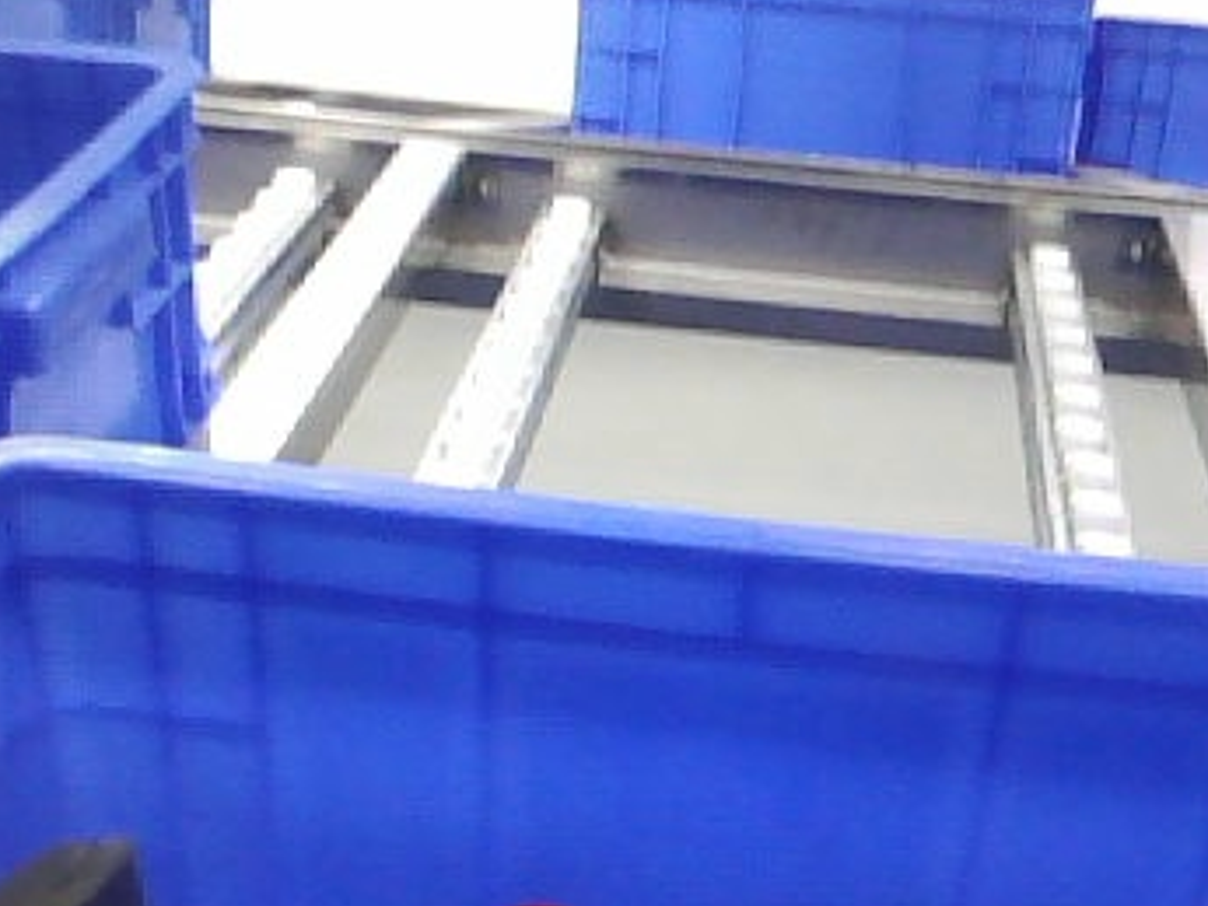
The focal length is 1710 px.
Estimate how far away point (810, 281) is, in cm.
106.1
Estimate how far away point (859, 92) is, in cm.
135.4
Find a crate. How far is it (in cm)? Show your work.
Location: (908, 68)
Edges: (578, 39), (1081, 83)
Span in the image = √((1081 − 578)² + (83 − 39)²) = 505 px
Physical span ≈ 39.4 cm
Distance = focal length × physical span / span in the image = 1710 × 39.4 / 505 = 133.4 cm
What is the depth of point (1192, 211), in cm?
103.5
